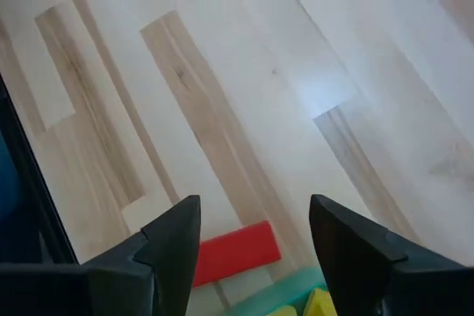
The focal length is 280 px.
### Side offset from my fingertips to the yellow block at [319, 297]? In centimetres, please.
Roughly 5.3 cm right.

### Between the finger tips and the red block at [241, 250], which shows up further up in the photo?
The finger tips are further up in the photo.

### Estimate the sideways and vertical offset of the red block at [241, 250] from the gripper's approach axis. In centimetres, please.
The gripper should go 0.2 cm left and 8.2 cm down.

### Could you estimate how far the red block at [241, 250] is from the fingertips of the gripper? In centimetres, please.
11.3 cm.

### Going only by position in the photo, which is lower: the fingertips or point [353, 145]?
In the photo, the fingertips appear lower than point [353, 145].

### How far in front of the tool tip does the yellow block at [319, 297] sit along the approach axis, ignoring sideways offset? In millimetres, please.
58 mm in the pointing direction.

